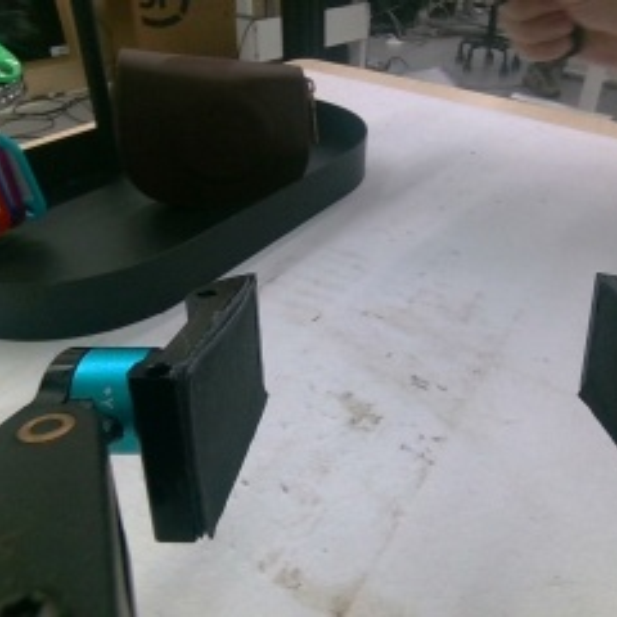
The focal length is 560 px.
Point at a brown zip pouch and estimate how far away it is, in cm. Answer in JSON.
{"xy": [214, 114], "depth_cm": 30.5}
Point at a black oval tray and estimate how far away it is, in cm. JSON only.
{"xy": [93, 286], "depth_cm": 23.7}
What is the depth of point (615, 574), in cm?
17.3
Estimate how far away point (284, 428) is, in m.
0.21
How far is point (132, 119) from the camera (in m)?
0.30
